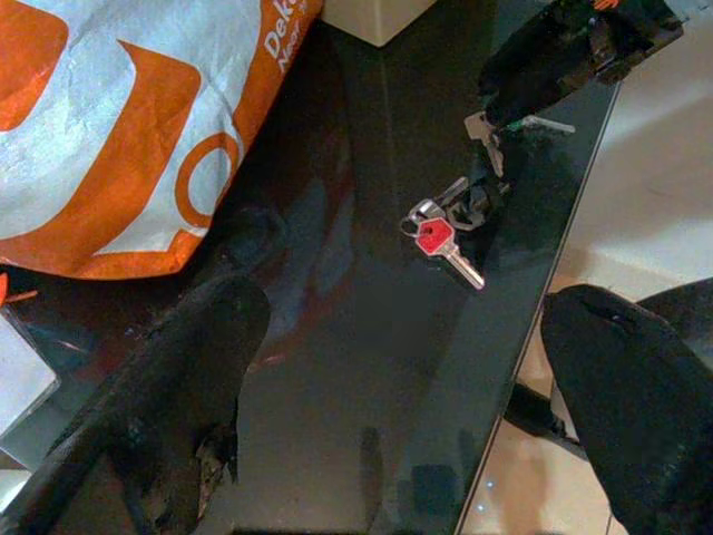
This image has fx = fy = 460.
The range from the camera to the surface at x=601, y=321 is 3 inches.
The range from the camera to the surface at x=422, y=223 is 11 inches.
The red-headed key at pixel x=437, y=237 sits 11 inches from the camera.
When the surface at x=270, y=256 and the surface at x=602, y=352 are compared by distance to the camera, the closer is the surface at x=602, y=352.
How much farther the surface at x=291, y=387 is than the surface at x=694, y=383 from the camera: 8 inches.
